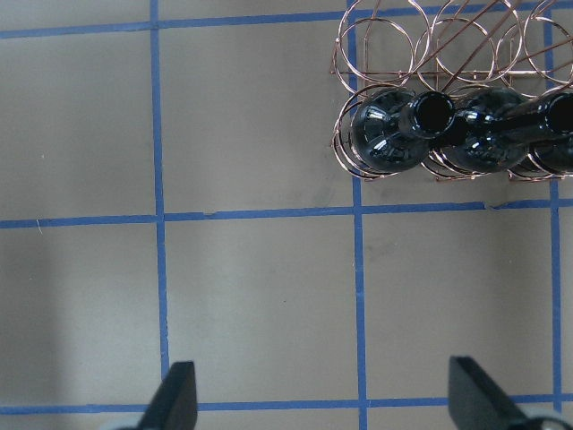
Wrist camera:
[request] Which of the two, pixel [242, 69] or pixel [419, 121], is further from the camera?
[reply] Pixel [242, 69].
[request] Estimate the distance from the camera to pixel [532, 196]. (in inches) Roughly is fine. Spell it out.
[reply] Twenty inches.
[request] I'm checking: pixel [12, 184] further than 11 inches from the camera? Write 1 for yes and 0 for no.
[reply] 1
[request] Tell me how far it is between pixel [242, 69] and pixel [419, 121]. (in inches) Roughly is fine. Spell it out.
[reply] Twelve inches.
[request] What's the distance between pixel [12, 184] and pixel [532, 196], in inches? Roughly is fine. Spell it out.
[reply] Twenty-five inches.
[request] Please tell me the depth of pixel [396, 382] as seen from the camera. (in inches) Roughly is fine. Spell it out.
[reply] Twenty inches.
